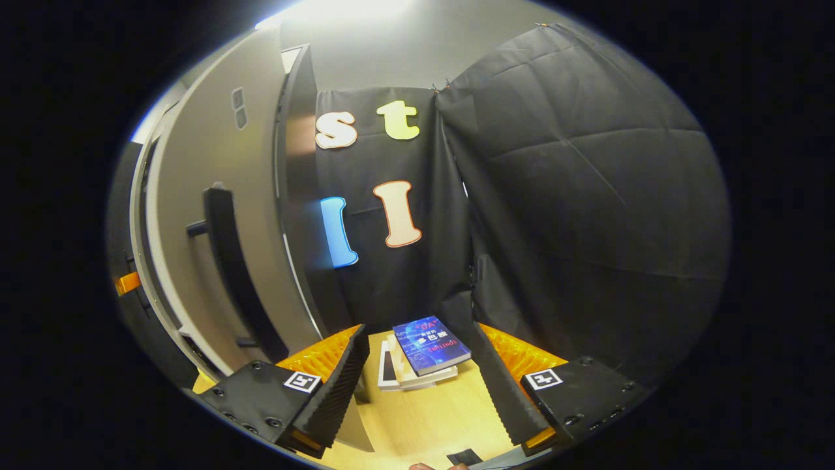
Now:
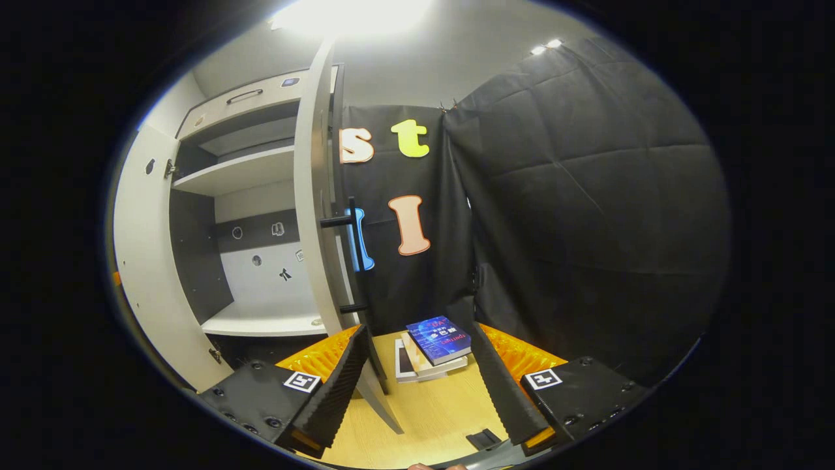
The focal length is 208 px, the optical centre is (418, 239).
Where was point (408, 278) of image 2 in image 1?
[397, 272]
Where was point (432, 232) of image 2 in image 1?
[423, 221]
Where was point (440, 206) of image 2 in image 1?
[432, 192]
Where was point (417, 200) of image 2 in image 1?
[406, 186]
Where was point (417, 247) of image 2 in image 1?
[407, 238]
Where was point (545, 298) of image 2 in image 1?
[549, 298]
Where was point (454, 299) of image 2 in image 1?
[449, 295]
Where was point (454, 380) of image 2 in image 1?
[442, 390]
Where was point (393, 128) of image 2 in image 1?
[378, 110]
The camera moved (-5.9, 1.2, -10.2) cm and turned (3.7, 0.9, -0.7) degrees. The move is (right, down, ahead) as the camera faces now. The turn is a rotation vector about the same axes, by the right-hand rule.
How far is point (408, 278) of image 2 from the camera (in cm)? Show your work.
Same point in image 1: (397, 272)
Lens distortion: small
Without the rotation = (397, 272) rotated by (-3.7, -0.9, 0.7) degrees = (393, 286)
Shift in x = 393 - 408 = -15 px
Pixels from centre = 393 - 418 = -25 px
Depth = (focal length * move right - pixels from centre * move ahead) / shift = (208 * (-5.9) - (-25) * (-10.2)) / (-15) = (-1227.2 - 255) / (-15) = -1482.2 / (-15) = 98.8 cm
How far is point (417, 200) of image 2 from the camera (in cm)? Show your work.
Same point in image 1: (406, 186)
Lens distortion: too large to triangulate
Depth by eye ≈ 101.0 cm
